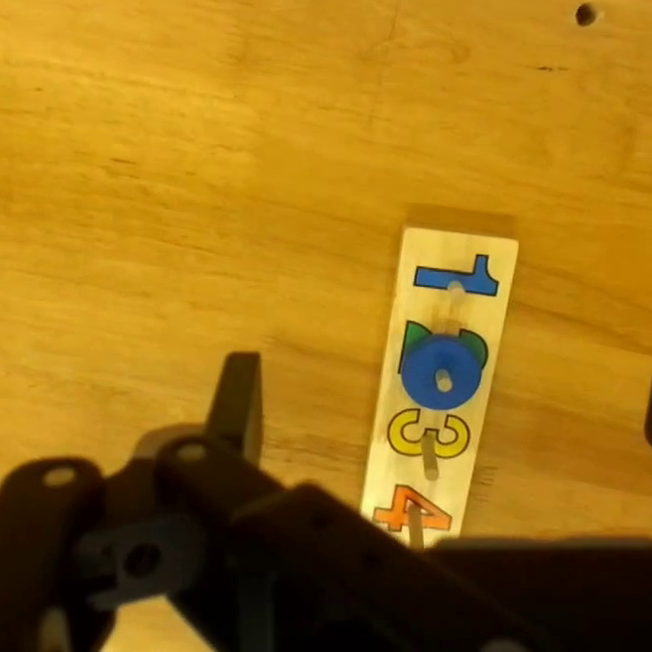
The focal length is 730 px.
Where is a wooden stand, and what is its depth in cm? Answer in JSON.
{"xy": [457, 244], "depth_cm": 34.6}
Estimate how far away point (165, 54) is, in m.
0.33
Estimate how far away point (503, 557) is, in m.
0.10
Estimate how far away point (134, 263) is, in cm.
35.5
